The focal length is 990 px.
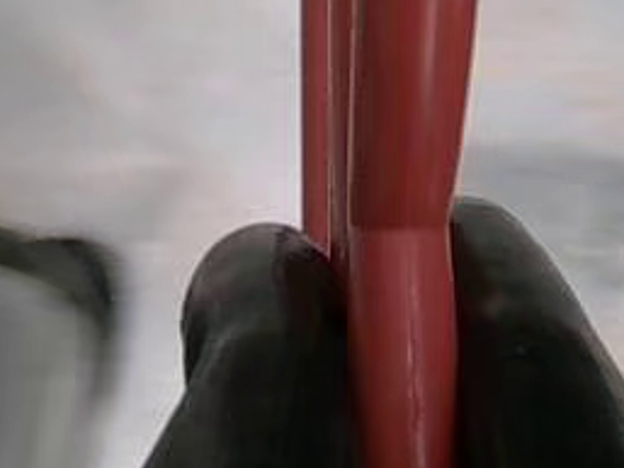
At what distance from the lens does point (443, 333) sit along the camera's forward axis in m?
0.069

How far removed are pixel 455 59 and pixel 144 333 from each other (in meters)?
0.557

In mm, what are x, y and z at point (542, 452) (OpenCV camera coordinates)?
(14, 14, 62)

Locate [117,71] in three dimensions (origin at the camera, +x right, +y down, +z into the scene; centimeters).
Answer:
(-12.0, -9.9, 59.0)

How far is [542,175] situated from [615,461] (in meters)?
0.592

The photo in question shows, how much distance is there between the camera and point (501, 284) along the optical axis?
76 millimetres

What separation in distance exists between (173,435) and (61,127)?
0.544 m

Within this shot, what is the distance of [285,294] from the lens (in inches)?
3.11

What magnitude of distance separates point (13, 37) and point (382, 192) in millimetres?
554

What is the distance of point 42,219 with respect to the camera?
0.590 meters

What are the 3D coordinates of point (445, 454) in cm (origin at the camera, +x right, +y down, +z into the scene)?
(0.9, 1.5, 6.7)

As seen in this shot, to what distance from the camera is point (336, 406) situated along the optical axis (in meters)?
0.068

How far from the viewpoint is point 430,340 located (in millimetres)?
68

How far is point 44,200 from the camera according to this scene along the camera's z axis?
0.589 m

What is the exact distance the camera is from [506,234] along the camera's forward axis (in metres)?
0.085

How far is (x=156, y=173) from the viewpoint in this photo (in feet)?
1.967

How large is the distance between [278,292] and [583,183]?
1.941ft
